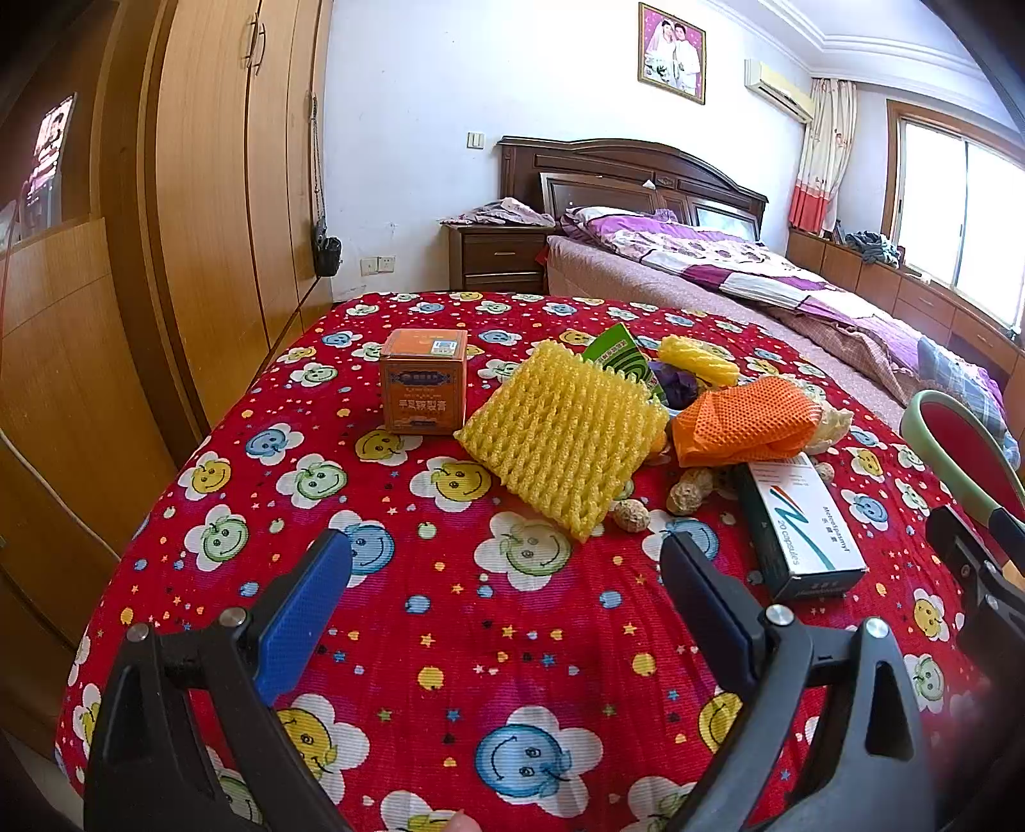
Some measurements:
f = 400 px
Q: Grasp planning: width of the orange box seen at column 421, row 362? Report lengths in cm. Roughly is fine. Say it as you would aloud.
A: Five centimetres
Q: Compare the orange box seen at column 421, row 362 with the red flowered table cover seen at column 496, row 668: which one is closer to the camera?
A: The red flowered table cover
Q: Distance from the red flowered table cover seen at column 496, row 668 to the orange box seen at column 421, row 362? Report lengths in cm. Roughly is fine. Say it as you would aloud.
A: Fourteen centimetres
